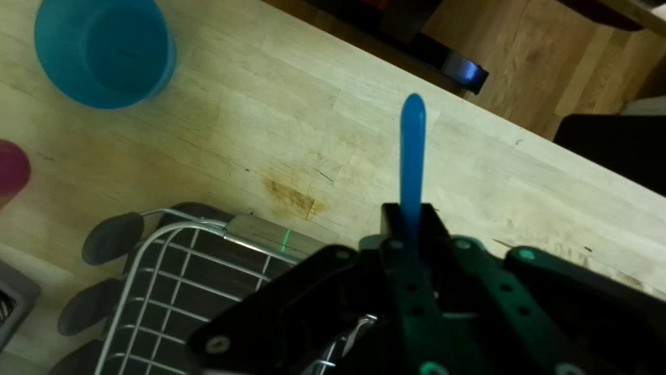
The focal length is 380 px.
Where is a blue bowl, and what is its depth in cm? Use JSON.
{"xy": [105, 47], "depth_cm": 38.4}
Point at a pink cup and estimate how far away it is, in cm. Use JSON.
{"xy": [14, 164], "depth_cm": 38.2}
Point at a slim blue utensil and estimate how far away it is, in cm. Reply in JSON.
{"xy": [412, 116], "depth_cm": 13.8}
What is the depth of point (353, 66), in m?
0.39
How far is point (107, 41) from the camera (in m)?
0.38
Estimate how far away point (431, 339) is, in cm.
7.7
